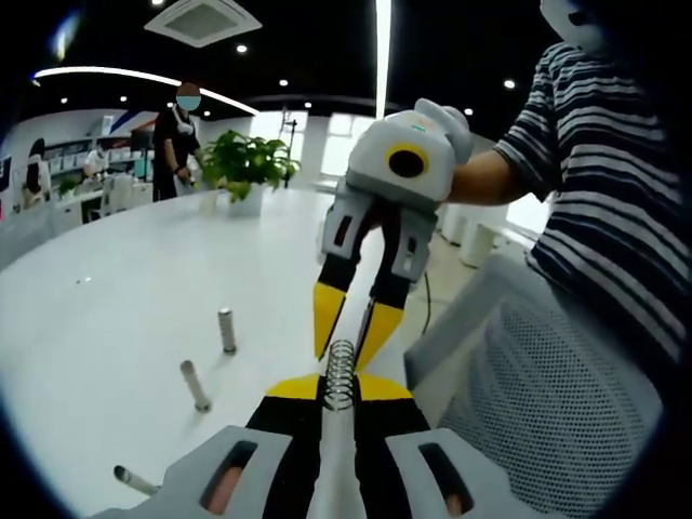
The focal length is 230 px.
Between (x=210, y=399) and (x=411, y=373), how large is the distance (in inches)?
9.15

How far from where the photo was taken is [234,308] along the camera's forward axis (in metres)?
0.290

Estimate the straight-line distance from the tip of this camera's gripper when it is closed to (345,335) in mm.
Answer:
168

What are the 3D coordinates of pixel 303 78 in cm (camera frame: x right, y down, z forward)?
(-73.4, -350.1, 311.4)

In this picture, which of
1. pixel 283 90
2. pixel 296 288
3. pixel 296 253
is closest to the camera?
pixel 296 288

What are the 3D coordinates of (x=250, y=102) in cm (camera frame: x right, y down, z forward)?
(-199.8, -357.2, 368.8)

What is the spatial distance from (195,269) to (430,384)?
1.390ft

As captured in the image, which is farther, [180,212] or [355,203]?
[180,212]

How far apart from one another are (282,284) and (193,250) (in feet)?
0.843

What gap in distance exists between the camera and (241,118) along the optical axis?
13.228 ft

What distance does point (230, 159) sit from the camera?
2.245ft

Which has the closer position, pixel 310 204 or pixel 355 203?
pixel 355 203

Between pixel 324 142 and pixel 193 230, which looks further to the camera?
pixel 324 142

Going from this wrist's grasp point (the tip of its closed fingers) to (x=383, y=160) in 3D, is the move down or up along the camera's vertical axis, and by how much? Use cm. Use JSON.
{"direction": "up", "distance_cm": 12.8}

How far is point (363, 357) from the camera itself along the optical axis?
137mm

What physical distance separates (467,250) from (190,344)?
368.7 cm

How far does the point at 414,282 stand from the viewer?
0.511 ft

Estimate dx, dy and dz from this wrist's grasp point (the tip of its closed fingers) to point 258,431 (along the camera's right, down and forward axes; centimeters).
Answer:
(-2.9, -1.0, -6.3)

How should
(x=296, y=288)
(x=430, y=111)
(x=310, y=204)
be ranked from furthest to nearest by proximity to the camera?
(x=310, y=204) → (x=296, y=288) → (x=430, y=111)

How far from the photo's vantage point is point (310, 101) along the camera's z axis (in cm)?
376.3

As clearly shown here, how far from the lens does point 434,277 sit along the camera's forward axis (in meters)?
2.577

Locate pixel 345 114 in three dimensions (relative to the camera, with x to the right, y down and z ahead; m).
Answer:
(0.050, -3.263, 4.076)

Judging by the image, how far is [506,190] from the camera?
0.275 metres

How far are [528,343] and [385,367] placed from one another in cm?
15.8

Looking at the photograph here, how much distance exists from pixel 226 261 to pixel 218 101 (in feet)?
16.877

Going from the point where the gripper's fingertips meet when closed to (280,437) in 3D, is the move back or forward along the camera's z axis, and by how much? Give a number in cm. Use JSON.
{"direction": "back", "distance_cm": 6.4}

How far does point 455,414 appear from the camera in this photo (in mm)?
193
